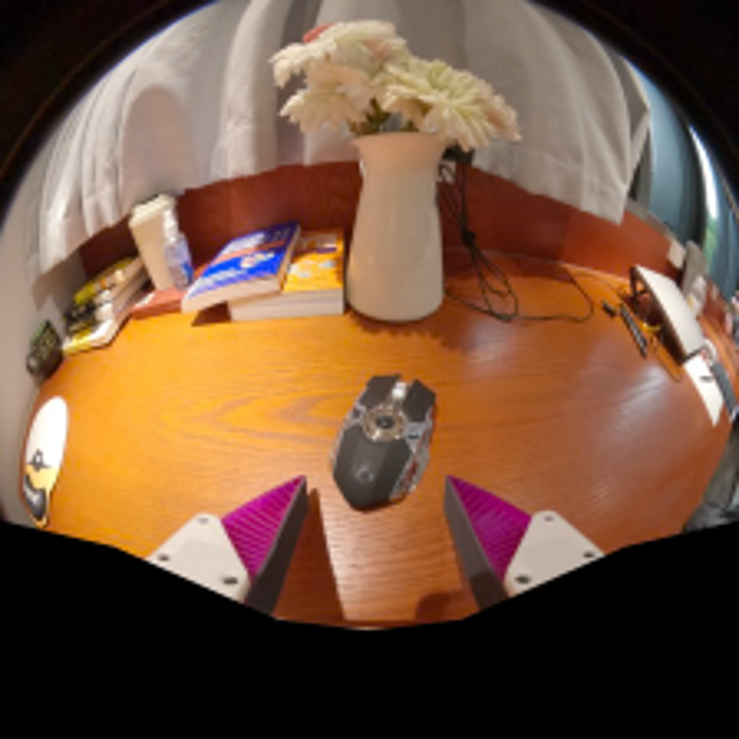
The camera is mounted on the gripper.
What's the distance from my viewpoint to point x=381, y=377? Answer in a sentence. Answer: In this image, the depth of point x=381, y=377 is roughly 10 inches.
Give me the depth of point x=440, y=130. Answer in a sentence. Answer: From where the picture was taken, point x=440, y=130 is about 6 inches away.
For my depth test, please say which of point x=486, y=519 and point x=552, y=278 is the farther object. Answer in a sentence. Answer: Out of point x=486, y=519 and point x=552, y=278, the one further from the camera is point x=552, y=278.
